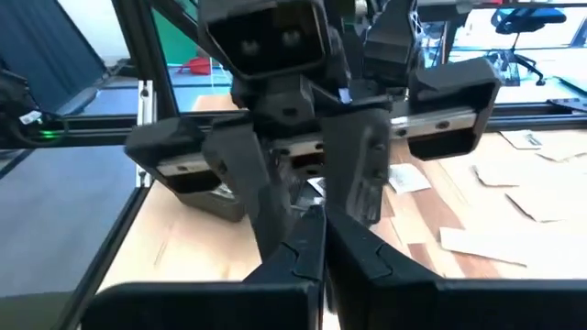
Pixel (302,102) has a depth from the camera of 14.4 centimetres.
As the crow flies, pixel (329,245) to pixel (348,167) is 5.4 centimetres.
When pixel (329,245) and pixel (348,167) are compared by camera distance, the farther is pixel (348,167).
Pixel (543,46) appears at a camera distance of 307.2 centimetres.
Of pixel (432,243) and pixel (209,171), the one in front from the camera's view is pixel (209,171).
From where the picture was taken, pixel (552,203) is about 37.2 centimetres away.
